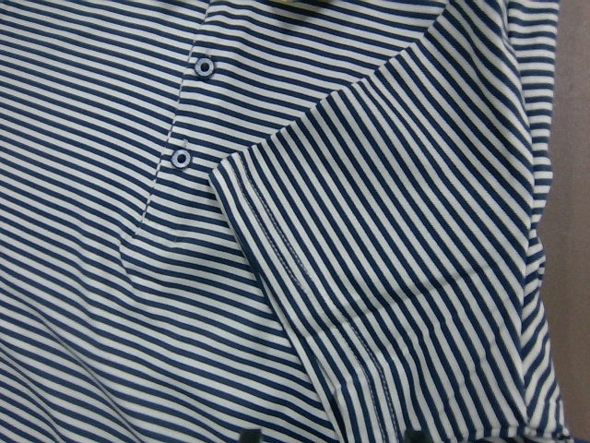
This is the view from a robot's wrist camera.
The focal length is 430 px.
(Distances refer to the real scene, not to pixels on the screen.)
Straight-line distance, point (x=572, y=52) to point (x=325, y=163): 12.8 cm.
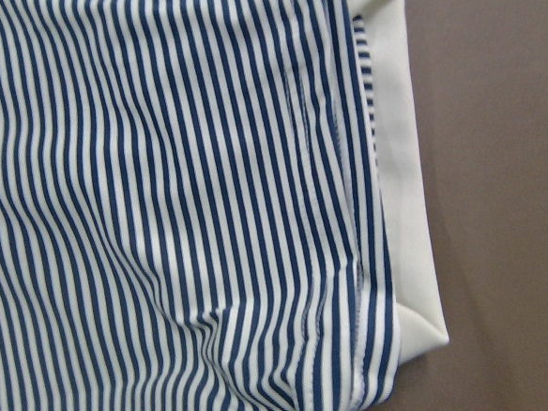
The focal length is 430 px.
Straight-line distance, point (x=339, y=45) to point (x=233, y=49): 4.8 cm.
